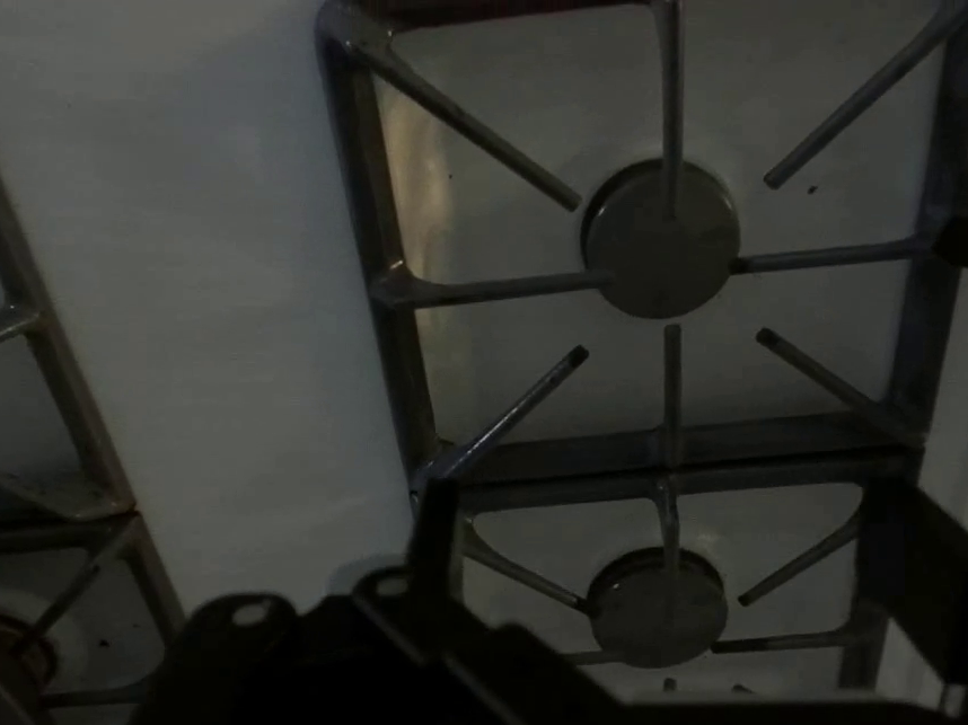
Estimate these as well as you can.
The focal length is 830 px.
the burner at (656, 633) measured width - 7.6 centimetres
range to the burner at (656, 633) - 48.2 centimetres
